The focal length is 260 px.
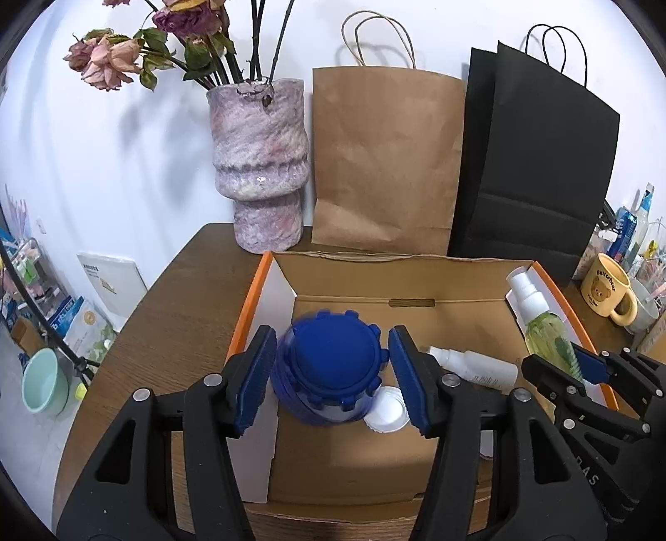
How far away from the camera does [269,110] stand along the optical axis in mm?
239

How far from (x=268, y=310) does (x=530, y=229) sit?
35.2 centimetres

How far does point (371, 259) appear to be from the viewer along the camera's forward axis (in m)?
0.26

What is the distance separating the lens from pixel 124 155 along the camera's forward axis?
1.277 feet

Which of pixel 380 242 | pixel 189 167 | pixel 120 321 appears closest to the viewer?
pixel 380 242

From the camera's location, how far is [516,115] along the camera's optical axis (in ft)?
0.66

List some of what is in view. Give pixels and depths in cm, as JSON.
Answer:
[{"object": "brown bench", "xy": [167, 316], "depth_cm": 26.4}, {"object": "black paper bag", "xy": [537, 167], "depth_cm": 22.9}, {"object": "blue-lidded jar", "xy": [329, 371], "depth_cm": 10.0}, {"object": "white spray bottle", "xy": [475, 366], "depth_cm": 19.4}, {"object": "brown paper bag", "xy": [387, 162], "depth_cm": 30.7}, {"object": "open cardboard box", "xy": [400, 308], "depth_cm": 28.6}]

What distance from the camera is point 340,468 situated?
0.15 metres

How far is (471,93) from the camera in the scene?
249 millimetres

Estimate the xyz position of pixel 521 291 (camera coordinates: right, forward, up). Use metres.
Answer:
(0.136, 0.146, -0.020)

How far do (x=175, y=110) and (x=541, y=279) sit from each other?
2.036 ft

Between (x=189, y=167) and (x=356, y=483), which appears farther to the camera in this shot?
(x=189, y=167)

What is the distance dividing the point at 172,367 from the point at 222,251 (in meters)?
0.21

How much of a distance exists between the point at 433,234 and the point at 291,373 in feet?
1.00

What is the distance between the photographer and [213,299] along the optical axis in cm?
29.3

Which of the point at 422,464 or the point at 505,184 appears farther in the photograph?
the point at 505,184

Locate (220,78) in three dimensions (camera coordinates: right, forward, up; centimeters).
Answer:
(-13.4, 22.9, 22.4)

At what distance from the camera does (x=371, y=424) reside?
17.1 centimetres
